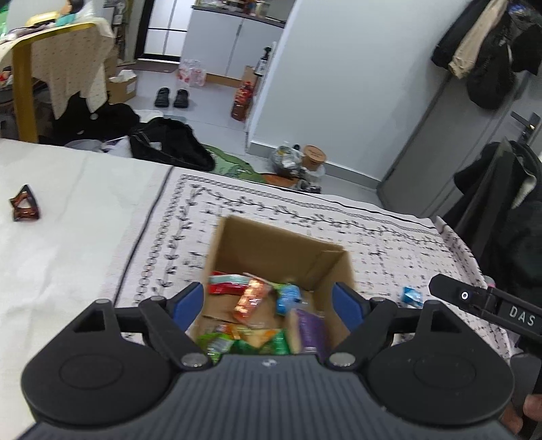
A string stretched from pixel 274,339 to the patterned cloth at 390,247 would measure 0.347 m.
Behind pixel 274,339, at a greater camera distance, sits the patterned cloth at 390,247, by 0.239 m.
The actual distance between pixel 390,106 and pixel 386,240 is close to 1.140 m.
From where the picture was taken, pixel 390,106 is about 1.229 m away.
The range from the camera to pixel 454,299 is 0.159 m.
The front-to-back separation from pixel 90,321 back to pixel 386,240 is 0.410 m.
